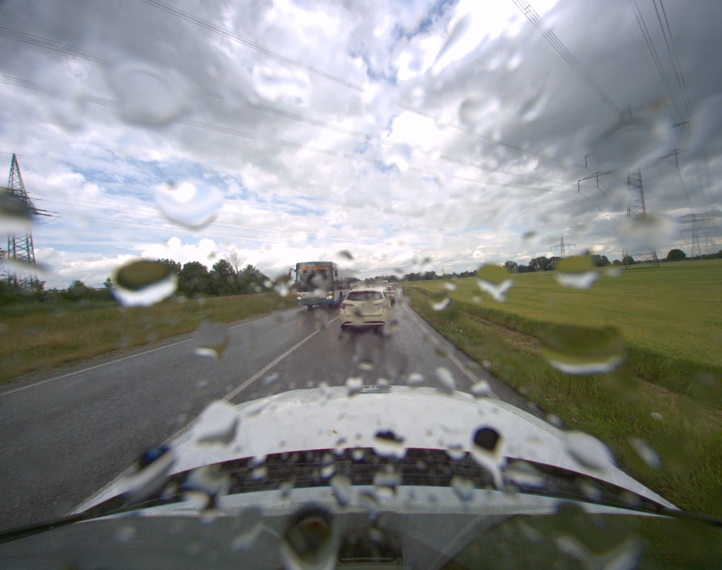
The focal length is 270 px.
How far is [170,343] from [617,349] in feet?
39.8

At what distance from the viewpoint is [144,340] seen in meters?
8.42

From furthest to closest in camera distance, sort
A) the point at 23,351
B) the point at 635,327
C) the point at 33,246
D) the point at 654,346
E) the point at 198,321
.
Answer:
the point at 33,246, the point at 198,321, the point at 635,327, the point at 23,351, the point at 654,346

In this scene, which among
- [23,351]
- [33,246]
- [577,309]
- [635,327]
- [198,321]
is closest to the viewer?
[23,351]

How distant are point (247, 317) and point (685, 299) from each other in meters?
26.2

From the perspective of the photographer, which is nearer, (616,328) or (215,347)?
(215,347)

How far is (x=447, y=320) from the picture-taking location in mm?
9282

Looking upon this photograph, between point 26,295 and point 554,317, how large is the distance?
201 ft

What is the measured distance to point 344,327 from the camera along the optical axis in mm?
8659

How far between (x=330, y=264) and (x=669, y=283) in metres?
39.1

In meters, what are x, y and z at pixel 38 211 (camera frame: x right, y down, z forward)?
(-56.93, -12.36, 46.95)

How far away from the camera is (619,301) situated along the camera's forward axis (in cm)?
1776

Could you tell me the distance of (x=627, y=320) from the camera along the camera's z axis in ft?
34.9

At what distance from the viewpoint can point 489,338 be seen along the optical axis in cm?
703

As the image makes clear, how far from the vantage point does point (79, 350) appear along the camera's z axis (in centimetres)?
737

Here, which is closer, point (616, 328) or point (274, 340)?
point (274, 340)

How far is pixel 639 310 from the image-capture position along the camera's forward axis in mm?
12978

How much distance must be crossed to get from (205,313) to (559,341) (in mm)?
17163

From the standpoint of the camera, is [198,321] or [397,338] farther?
[198,321]

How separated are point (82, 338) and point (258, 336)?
20.0 feet

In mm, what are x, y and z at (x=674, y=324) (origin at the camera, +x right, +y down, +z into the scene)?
(11003, 1438, 9626)

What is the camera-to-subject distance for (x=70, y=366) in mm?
5608

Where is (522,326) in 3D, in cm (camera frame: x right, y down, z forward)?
(688, 186, 1191)
